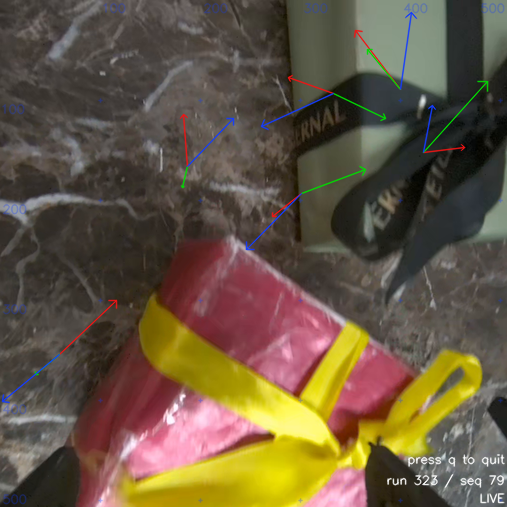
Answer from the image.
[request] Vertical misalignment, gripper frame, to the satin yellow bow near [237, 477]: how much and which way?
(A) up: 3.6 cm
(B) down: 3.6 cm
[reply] (B) down: 3.6 cm
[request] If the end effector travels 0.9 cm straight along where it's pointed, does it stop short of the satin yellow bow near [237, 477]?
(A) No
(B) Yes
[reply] (B) Yes
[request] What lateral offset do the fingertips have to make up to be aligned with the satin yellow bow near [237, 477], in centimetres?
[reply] Right: 0.7 cm
